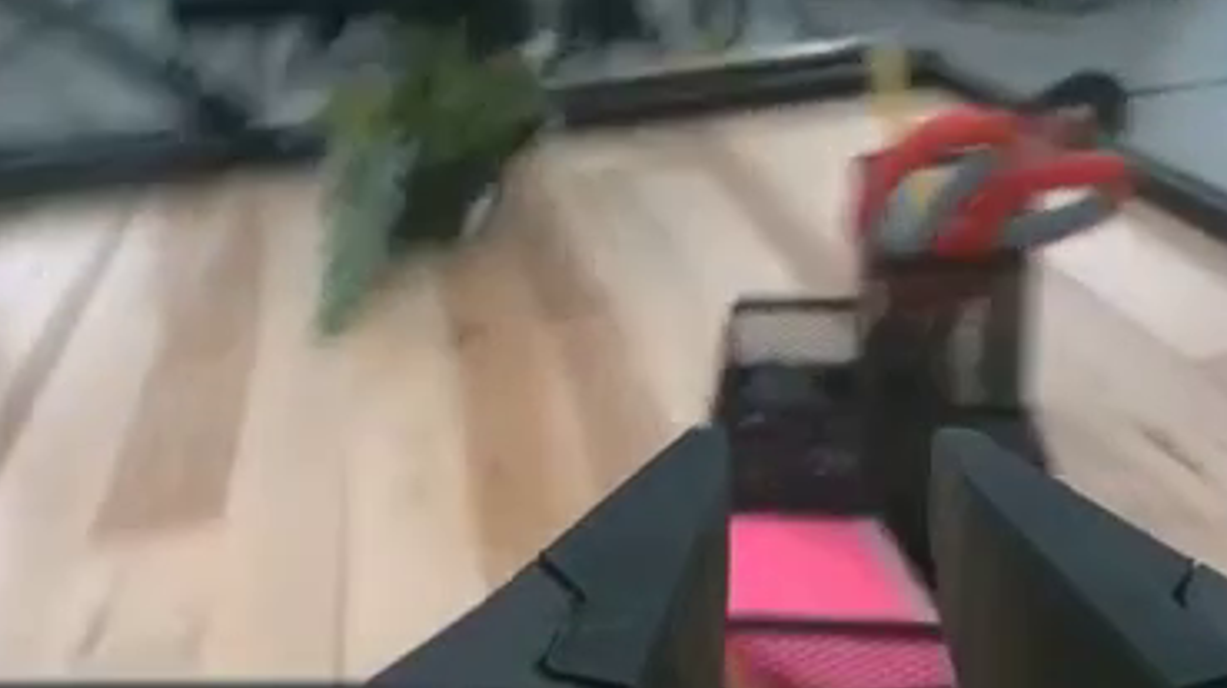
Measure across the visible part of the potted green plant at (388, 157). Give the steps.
True size: about 10.4 cm
Edge pixels: (333, 95), (462, 239)
Apparent size = sqrt((462 - 333)^2 + (239 - 95)^2) = 193 px
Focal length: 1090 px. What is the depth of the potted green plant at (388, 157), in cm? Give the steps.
Distance = focal length * true size / apparent size = 1090 * 10.4 / 193 = 58.7 cm
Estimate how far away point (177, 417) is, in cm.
46.1
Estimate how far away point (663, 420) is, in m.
0.443
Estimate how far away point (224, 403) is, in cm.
46.7
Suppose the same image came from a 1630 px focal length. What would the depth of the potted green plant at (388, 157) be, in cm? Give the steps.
Distance = focal length * true size / apparent size = 1630 * 10.4 / 193 = 87.8 cm
